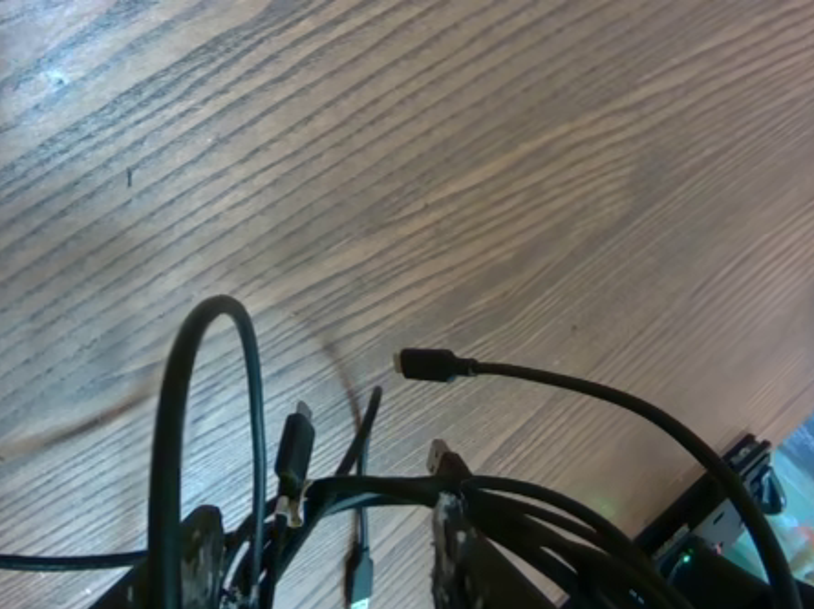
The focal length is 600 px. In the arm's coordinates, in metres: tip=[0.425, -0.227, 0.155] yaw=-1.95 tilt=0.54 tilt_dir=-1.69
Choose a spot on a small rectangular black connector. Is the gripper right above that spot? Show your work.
Small rectangular black connector: at (430, 363)
Going straight down, the gripper lands at: (126, 300)
Offset right in the image ≈ 0.149 m
Offset up in the image ≈ -0.053 m
Image right, in the arm's axes = (cos(yaw), sin(yaw)) = (cos(-1.95), sin(-1.95)) = (-0.370, -0.929)
Image up, in the arm's axes = (-sin(yaw), cos(yaw)) = (0.929, -0.370)
Move = offset right × image right + offset up × image up = 0.149 × (-0.370, -0.929) + (-0.053) × (0.929, -0.370) = (-0.104, -0.119) m
New position = tip + move = (0.425, -0.227) + (-0.104, -0.119) = (0.321, -0.346) m
Length of the move = √((-0.104)² + (-0.119)²) = 0.158 m
Lined up (within 0.02 m)? 0.158 ≥ 0.02, so no
